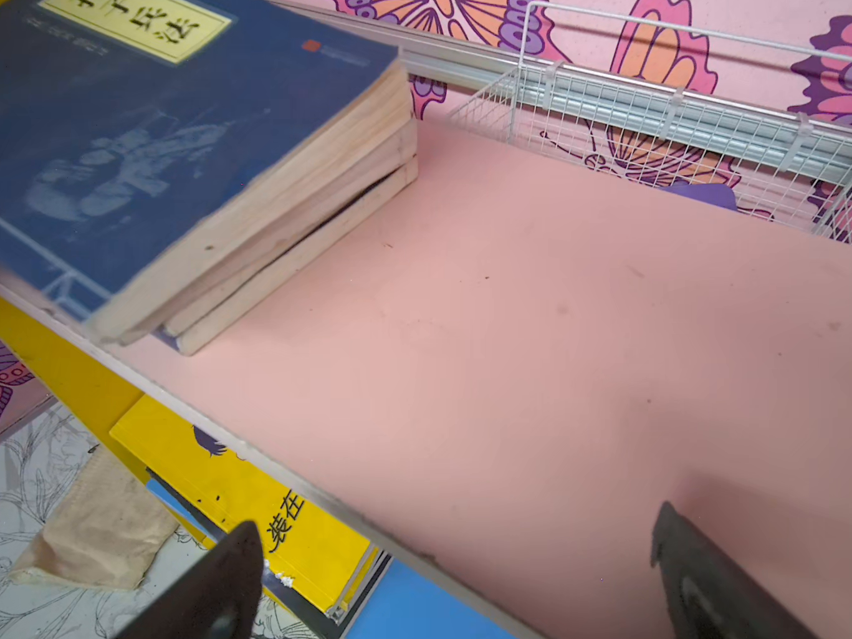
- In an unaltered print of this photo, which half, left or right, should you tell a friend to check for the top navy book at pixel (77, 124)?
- Left
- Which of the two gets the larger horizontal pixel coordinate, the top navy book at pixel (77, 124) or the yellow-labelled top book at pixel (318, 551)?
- The yellow-labelled top book
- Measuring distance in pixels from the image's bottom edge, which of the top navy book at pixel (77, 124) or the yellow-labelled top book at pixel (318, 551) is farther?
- The top navy book
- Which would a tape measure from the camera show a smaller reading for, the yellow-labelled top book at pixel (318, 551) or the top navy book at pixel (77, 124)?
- The top navy book
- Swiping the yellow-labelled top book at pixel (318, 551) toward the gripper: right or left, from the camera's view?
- Right
